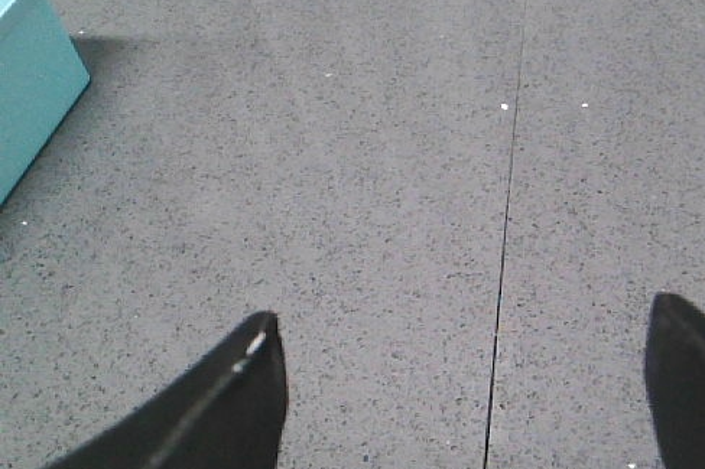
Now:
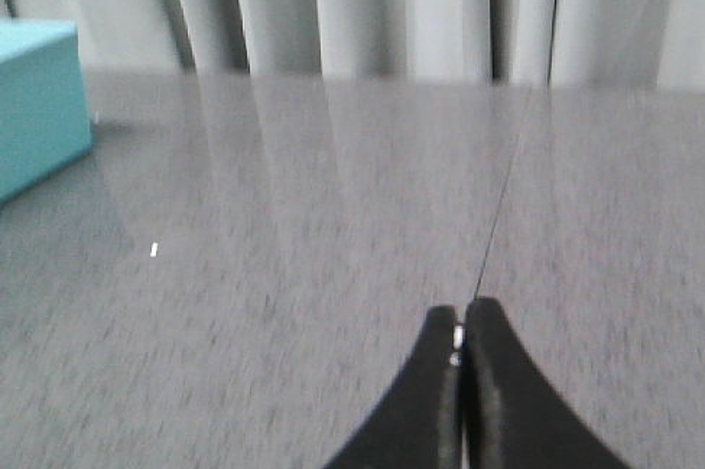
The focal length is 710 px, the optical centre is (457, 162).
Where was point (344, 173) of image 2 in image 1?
[351, 97]
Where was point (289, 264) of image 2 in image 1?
[319, 231]
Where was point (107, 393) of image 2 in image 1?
hidden
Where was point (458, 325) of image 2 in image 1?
on the gripper
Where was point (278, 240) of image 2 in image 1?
[302, 198]
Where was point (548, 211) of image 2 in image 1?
[558, 136]
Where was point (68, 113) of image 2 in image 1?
[58, 56]
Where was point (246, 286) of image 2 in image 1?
[285, 262]
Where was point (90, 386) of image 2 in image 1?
hidden
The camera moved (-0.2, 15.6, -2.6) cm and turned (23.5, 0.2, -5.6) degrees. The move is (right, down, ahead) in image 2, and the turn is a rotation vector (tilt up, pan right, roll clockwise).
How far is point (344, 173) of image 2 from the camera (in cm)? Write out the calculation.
In image 1: (351, 97)
Lens distortion: small
Corrected for the turn = (351, 97) rotated by (-23.5, -0.2, 5.6) degrees = (336, 385)
Parallax in y = 385 - 173 = 212 px
Pixels from centre = 385 - 162 = 223 px
Depth = (focal length * move down - pixels from centre * move ahead) / parallax = (710 * 15.6 - 223 * (-2.6)) / 212 = (11076 - (-579.8)) / 212 = 11655.8 / 212 = 55.0 cm
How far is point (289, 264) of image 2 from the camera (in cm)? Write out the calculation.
In image 1: (319, 231)
Lens distortion: small
Corrected for the turn = (319, 231) rotated by (-23.5, -0.2, 5.6) degrees = (275, 539)
Parallax in y = 539 - 264 = 275 px
Pixels from centre = 539 - 162 = 377 px
Depth = (focal length * move down - pixels from centre * move ahead) / parallax = (710 * 15.6 - 377 * (-2.6)) / 275 = (11076 - (-980.2)) / 275 = 12056.2 / 275 = 43.8 cm
